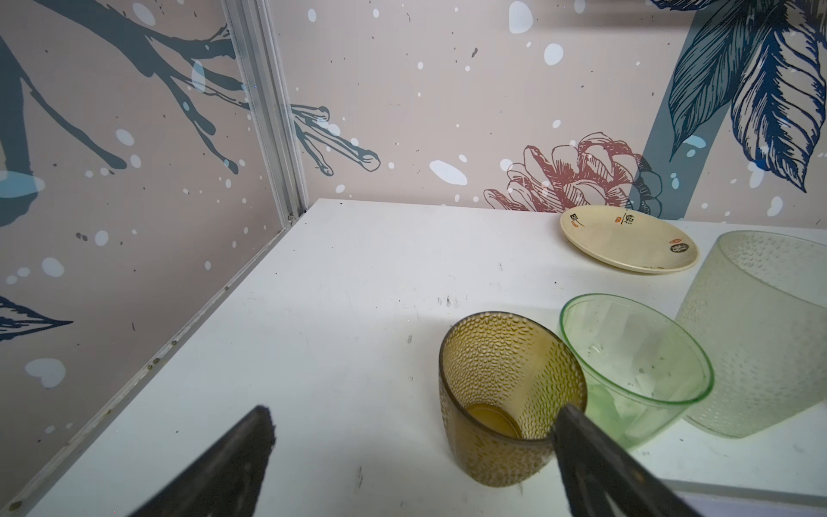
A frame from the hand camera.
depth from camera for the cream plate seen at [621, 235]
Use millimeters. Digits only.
397
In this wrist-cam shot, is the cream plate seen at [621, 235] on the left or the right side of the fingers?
right
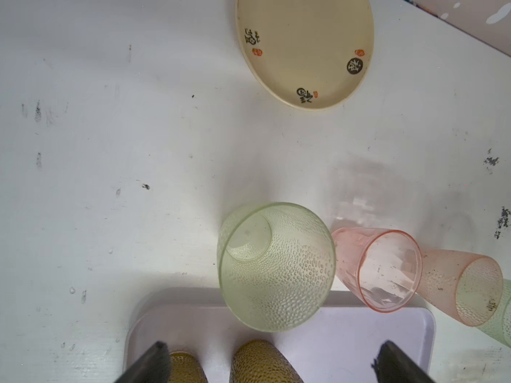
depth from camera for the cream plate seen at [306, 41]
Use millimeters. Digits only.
262
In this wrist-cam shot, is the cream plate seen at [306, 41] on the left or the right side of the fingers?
right
